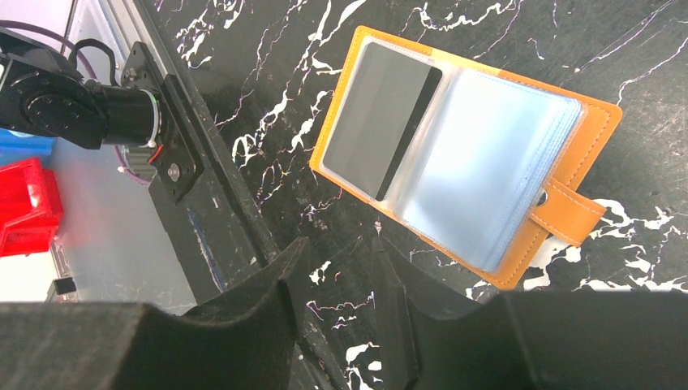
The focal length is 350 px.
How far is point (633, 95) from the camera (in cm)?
15.4
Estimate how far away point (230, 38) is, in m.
0.319
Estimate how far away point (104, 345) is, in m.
0.031
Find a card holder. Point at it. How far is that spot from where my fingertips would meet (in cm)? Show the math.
Where the fingertips would meet: at (340, 243), depth ≈ 14.9 cm
Card holder: at (454, 138), depth ≈ 18.9 cm
Ahead = object depth − fingertip depth = 18.9 − 14.9 = 4.0 cm
Right of the fingertips ≈ 6.1 cm
Down from the fingertips ≈ -5.1 cm
Total distance = √(ahead² + right² + down²) = √(4.0² + 6.1² + (-5.1)²) = 8.9 cm
